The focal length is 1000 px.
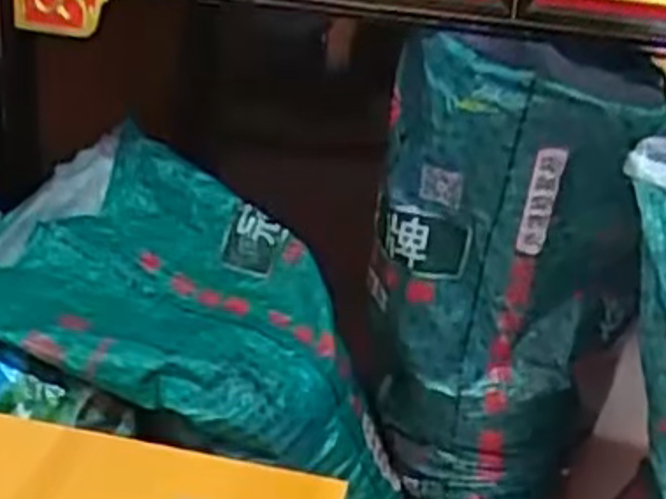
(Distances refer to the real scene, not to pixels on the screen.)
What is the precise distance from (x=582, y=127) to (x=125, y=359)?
0.530 m

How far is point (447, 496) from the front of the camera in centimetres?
124.9

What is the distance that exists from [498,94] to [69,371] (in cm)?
53.2

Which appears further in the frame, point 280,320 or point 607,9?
point 280,320

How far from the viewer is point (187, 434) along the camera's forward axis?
43.43 inches

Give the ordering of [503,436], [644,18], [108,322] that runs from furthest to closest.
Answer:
[503,436] → [108,322] → [644,18]

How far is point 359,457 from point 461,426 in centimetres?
13.1

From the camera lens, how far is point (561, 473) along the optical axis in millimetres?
1265

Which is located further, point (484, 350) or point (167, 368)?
point (484, 350)

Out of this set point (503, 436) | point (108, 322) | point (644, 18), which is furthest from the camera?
point (503, 436)

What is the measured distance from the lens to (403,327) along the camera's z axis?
3.963ft

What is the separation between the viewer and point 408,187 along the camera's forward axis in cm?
111.3

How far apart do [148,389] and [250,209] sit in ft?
0.984

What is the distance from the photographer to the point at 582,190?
3.524 ft

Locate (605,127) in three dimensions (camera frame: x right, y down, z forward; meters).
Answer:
(0.277, -0.124, 1.019)

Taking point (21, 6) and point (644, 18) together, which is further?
point (21, 6)

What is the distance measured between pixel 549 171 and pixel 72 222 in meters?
0.583

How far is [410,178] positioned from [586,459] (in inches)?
17.85

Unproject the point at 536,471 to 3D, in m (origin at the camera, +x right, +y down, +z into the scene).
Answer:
(0.257, 0.281, 1.253)

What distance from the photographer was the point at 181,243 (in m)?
1.276

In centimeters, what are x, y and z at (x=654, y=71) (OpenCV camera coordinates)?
(33.0, -18.3, 103.2)

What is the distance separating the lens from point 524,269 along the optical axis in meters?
1.138

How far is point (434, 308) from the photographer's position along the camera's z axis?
1183 mm
